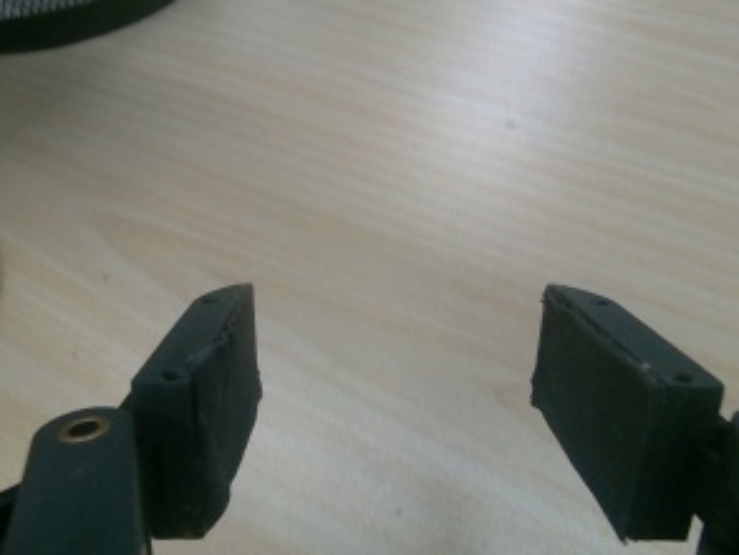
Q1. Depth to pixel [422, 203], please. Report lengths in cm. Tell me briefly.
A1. Pixel [422, 203] sits about 20.1 cm away.

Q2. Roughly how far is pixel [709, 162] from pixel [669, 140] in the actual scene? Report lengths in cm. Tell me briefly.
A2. Estimated: 1.8 cm.

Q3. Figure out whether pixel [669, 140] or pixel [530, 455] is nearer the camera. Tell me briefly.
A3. Looks like pixel [530, 455].

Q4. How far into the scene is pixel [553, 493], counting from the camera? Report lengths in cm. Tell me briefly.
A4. Somewhere near 14.5 cm.

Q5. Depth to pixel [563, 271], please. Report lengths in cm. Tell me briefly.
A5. About 18.7 cm from the camera.

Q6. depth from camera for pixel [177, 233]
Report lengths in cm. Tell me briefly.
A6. Estimated at 18.8 cm.

